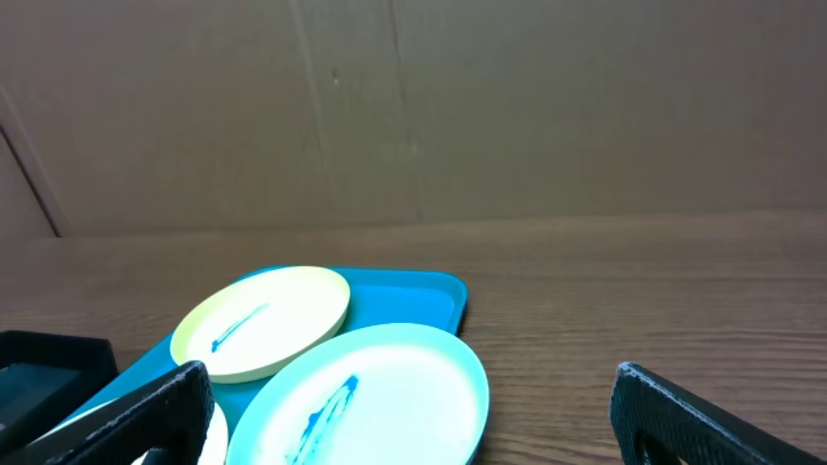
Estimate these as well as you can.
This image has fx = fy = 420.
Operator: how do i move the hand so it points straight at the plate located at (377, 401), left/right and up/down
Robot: 26 millimetres to the left / 186 millimetres down
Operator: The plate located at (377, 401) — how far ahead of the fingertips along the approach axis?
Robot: 171 millimetres
